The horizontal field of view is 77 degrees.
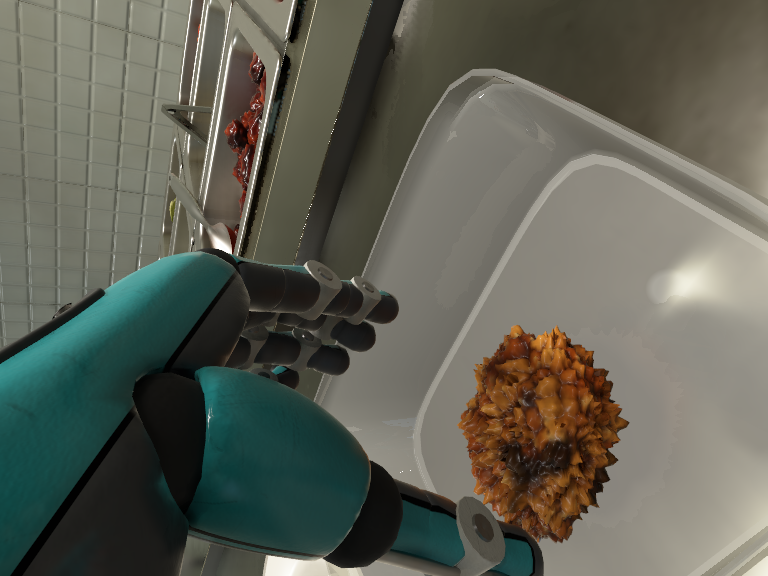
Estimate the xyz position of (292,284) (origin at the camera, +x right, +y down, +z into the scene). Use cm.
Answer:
(-1.9, -0.1, 10.1)

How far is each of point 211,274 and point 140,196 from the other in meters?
2.16

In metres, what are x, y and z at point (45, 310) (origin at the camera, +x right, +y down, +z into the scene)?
(-1.498, 0.100, 2.123)

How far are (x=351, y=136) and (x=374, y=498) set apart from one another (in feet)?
0.81

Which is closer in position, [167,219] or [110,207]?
[167,219]

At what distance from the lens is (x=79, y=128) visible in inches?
68.81

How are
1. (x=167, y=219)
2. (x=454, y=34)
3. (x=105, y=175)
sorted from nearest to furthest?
(x=454, y=34) → (x=167, y=219) → (x=105, y=175)

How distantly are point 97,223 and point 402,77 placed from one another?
2.11m

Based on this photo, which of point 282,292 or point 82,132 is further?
point 82,132

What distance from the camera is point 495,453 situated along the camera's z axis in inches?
5.38

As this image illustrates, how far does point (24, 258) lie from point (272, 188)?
208.5 centimetres

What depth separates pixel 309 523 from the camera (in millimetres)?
59

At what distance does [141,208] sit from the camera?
6.581 feet

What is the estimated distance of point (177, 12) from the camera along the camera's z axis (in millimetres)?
1646

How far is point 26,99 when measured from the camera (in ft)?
5.38

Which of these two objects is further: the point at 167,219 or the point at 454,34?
the point at 167,219

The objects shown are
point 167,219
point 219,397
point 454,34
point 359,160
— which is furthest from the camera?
point 167,219

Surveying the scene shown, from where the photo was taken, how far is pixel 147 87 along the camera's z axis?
1.75 metres

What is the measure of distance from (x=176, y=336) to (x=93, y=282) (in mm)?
2418

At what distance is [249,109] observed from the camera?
0.61 m

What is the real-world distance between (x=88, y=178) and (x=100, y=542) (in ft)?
7.17

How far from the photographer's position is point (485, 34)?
0.618ft

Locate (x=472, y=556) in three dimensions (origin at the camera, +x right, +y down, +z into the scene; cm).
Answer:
(1.4, 4.2, 7.5)
